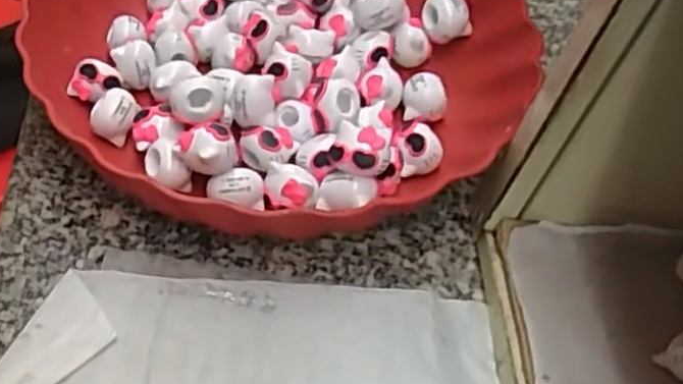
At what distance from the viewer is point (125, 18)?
1.320 ft

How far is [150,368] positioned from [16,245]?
0.300 ft

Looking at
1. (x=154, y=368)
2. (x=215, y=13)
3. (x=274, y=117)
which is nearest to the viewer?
(x=154, y=368)

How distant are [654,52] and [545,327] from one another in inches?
4.20

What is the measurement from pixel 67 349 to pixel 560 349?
7.59 inches

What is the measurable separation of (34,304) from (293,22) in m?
0.21

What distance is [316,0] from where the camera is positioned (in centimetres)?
43.0

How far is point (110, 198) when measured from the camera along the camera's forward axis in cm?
34.1

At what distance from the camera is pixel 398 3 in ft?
1.39

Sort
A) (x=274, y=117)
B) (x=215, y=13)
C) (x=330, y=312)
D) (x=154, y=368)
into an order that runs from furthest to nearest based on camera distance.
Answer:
(x=215, y=13) → (x=274, y=117) → (x=330, y=312) → (x=154, y=368)

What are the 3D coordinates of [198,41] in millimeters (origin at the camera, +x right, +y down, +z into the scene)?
(-78, -81, 403)

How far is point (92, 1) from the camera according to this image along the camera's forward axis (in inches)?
15.82

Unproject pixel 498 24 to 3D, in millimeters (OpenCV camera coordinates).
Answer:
(73, -82, 415)

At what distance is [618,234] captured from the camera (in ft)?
1.15

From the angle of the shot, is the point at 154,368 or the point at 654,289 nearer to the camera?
the point at 154,368

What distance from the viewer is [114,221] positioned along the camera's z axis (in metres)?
0.34

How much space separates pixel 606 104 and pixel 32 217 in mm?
238

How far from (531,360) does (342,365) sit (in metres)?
0.07

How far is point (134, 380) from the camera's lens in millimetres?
278

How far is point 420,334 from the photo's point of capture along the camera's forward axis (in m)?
0.32

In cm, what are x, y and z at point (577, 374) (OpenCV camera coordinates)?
(8.6, 7.0, 30.6)

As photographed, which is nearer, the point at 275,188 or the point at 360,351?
the point at 360,351

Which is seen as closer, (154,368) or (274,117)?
(154,368)
